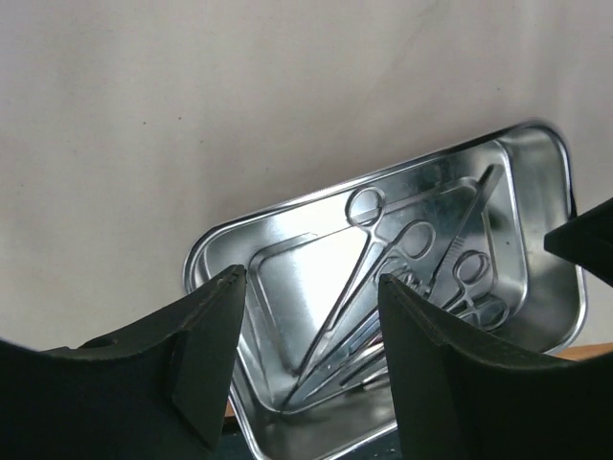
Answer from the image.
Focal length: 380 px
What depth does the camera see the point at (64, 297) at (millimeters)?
214 millimeters

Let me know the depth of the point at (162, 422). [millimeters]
70 millimeters

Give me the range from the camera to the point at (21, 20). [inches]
7.3 inches

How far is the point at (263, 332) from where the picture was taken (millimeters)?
246 millimeters

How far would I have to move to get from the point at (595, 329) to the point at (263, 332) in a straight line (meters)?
0.287 meters

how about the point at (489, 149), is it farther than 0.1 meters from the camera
yes

